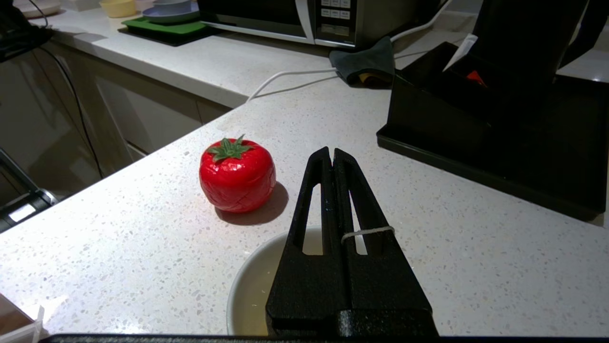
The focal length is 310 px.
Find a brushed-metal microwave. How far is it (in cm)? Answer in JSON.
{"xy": [348, 24], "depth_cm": 59.7}
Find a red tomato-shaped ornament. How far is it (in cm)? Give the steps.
Pixel: (238, 167)
Opposite edges: (199, 181), (274, 168)
Size in pixels = sqrt((274 - 199)**2 + (181 - 168)**2) = 76 px
True size ~ 7.3 cm
Depth = focal length * true size / size in pixels = 310 * 7.3 / 76 = 29.8 cm
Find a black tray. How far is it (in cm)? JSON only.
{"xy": [540, 160], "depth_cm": 37.3}
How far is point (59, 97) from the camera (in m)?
1.21
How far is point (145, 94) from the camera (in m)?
0.85
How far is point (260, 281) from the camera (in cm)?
17.3
